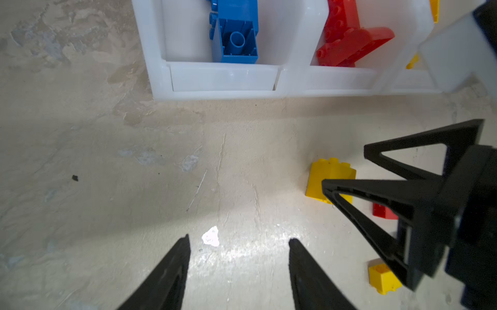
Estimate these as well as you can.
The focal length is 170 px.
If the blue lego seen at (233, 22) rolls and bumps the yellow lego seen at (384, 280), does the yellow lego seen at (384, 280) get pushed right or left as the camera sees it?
right

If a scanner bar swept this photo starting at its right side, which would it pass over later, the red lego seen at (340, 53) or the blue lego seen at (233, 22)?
the blue lego

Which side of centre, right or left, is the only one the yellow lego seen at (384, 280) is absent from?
left

